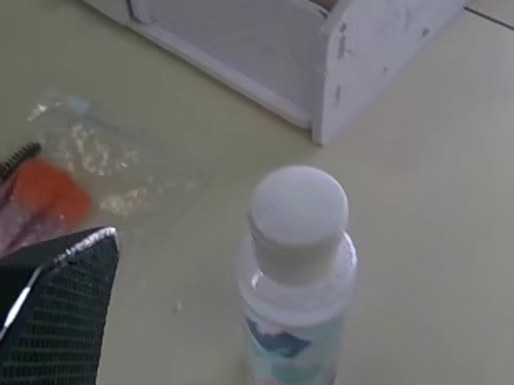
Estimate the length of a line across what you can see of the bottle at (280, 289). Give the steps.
Actual size ≈ 2.9 cm
Edges: (238, 289), (352, 289)
Size in the image = 352 − 238 = 114 px
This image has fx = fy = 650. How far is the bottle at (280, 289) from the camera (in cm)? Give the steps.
Distance from the camera = focal length × actual size ÷ size in the image = 650 × 2.9 ÷ 114 = 16.5 cm
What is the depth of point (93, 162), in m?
0.288
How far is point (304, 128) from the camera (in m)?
0.288
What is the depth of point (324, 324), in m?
0.168
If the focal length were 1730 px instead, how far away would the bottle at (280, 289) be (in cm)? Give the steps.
Distance from the camera = focal length × actual size ÷ size in the image = 1730 × 2.9 ÷ 114 = 44.0 cm
